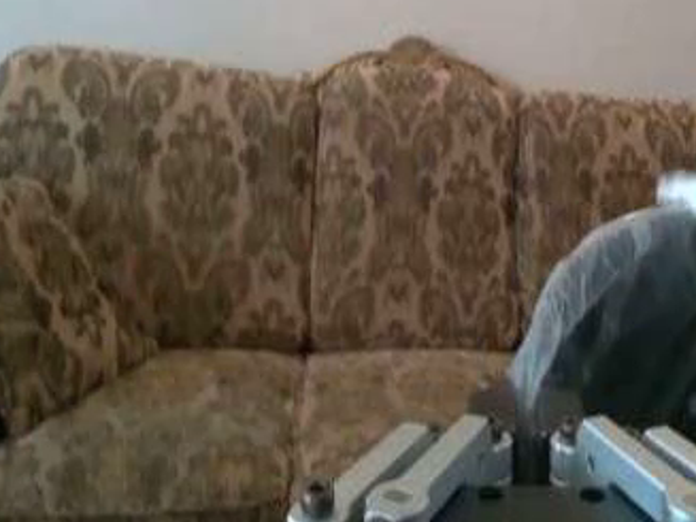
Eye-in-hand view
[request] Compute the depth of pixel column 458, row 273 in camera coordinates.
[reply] 1.79 metres
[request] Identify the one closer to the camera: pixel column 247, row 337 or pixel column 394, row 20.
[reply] pixel column 247, row 337
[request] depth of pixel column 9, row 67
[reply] 1.78 metres
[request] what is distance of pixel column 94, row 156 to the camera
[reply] 1.77 metres
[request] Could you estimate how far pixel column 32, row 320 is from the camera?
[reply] 1.38 metres
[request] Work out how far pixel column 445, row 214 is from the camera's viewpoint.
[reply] 1.80 metres
